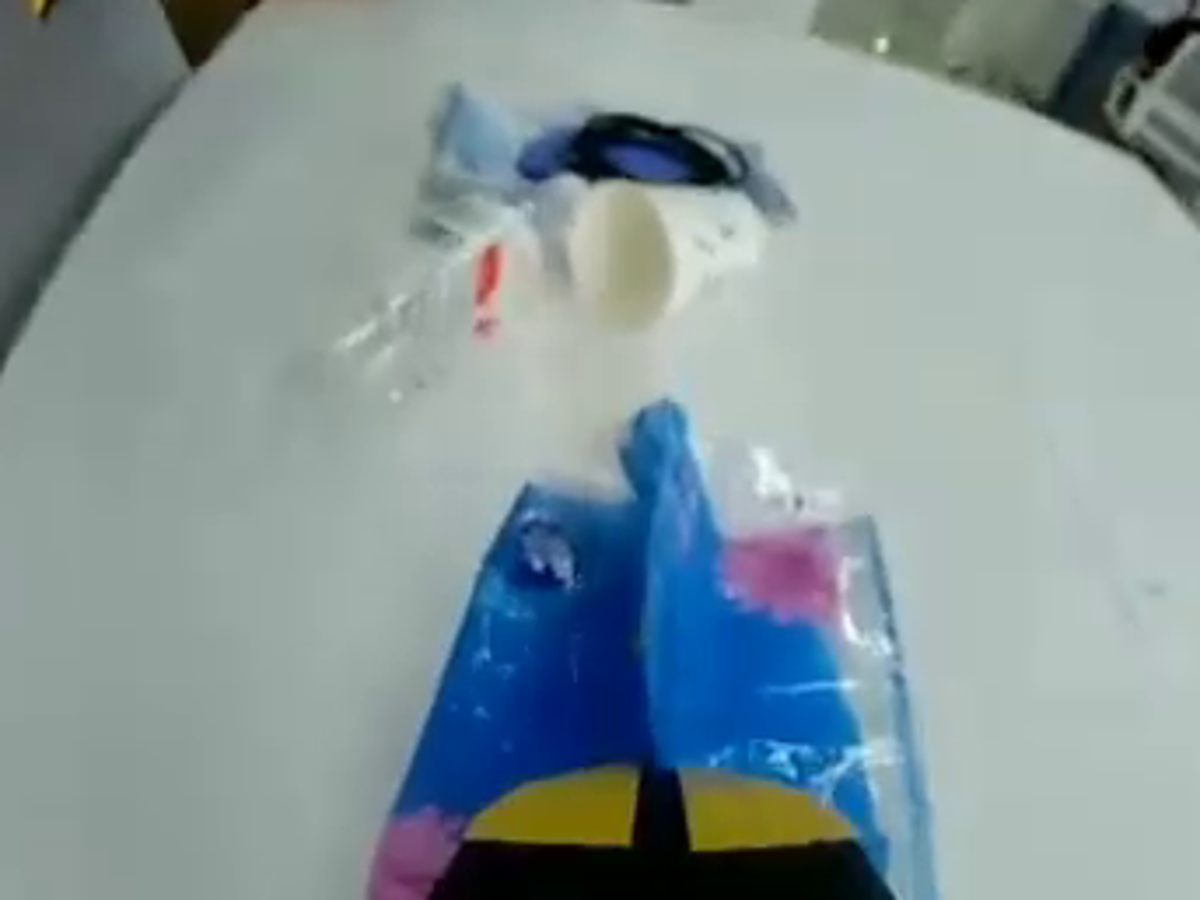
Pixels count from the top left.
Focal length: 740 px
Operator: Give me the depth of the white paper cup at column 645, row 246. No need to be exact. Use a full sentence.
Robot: The white paper cup at column 645, row 246 lies at roughly 33cm from the camera.
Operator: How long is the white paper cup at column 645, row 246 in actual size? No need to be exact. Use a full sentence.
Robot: Measured end to end, the white paper cup at column 645, row 246 is approximately 10cm.
